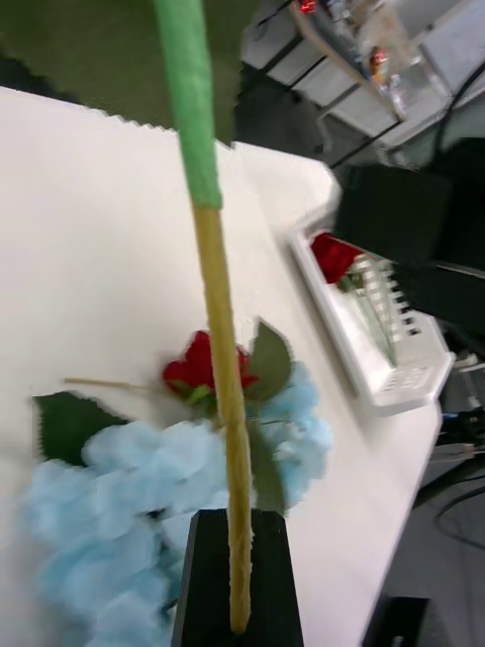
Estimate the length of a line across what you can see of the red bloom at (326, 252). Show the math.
Real size ≈ 7.6 cm
Opposite edges: (313, 242), (347, 269)
Size in the image = √((347 - 313)² + (269 - 242)²) = 43 px
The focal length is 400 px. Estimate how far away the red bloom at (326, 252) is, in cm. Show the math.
Depth = focal length × real size / size in the image = 400 × 7.6 / 43 = 70.7 cm
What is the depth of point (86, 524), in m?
0.266
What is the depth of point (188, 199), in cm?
53.0
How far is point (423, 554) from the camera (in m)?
2.233
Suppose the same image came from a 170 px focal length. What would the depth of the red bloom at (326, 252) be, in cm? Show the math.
Depth = focal length × real size / size in the image = 170 × 7.6 / 43 = 30.0 cm
